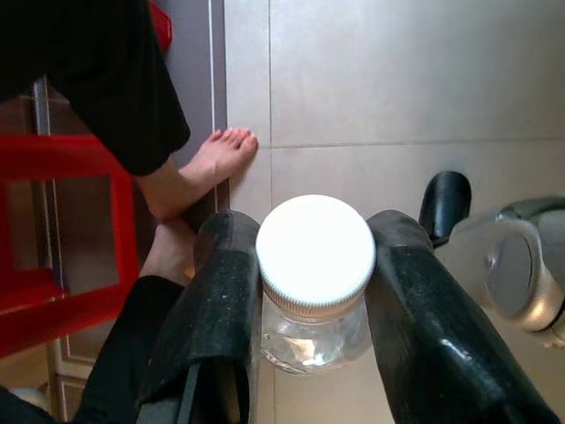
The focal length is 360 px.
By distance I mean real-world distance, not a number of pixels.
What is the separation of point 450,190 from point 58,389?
3.265 feet

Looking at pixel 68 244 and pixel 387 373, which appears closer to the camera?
pixel 387 373

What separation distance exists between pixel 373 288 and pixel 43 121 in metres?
0.920

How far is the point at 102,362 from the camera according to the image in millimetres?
457

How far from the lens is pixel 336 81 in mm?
646

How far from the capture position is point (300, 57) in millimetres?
659

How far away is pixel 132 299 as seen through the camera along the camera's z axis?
564mm

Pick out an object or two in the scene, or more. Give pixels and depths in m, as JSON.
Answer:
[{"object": "white-capped jar", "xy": [314, 265], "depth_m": 0.079}]

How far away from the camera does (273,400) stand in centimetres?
74.3

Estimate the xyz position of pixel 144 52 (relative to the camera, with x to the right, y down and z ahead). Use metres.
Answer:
(-0.141, -0.156, 0.353)

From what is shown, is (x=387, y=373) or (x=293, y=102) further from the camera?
(x=293, y=102)

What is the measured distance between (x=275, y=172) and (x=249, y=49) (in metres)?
0.240

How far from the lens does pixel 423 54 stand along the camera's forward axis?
0.604 metres

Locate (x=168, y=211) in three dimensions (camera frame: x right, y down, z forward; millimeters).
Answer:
(-221, 1, 668)

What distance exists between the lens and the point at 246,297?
0.064m

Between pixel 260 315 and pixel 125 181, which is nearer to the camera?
pixel 260 315

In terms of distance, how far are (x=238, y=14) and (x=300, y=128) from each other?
0.823ft

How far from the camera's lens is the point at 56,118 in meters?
0.783
